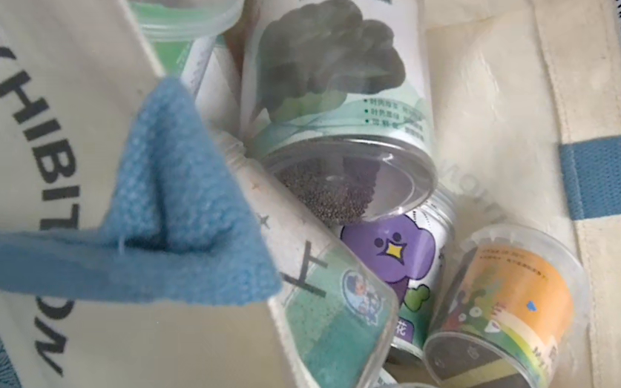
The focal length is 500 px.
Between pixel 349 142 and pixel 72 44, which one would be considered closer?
pixel 72 44

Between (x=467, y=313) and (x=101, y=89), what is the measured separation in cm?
19.1

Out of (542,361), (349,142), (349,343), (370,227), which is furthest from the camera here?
(370,227)

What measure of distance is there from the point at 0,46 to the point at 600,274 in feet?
0.816

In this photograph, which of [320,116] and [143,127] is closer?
[143,127]

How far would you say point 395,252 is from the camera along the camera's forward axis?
0.815 feet

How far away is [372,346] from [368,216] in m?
0.065

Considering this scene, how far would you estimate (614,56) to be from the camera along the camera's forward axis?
222 millimetres

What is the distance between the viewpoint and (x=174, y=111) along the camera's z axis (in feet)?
0.266

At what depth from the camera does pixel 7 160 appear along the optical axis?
10.5 cm

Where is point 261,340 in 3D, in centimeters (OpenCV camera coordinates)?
(-0.9, 2.4, 8.7)

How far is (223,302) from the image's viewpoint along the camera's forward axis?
0.262ft

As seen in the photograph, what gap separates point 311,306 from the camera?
146mm

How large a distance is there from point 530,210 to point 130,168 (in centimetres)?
22.0

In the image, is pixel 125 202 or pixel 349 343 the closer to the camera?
pixel 125 202

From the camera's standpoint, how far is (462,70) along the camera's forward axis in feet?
0.825

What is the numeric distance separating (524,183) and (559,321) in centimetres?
6.4

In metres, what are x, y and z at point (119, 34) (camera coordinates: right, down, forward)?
(-0.032, -0.025, 0.084)

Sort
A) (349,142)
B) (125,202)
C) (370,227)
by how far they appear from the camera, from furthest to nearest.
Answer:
(370,227) > (349,142) > (125,202)

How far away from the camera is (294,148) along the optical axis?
186 millimetres

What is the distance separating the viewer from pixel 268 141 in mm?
187

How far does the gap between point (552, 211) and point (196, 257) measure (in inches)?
8.48

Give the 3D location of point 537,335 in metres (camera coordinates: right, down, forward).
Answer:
(0.101, 0.059, 0.222)
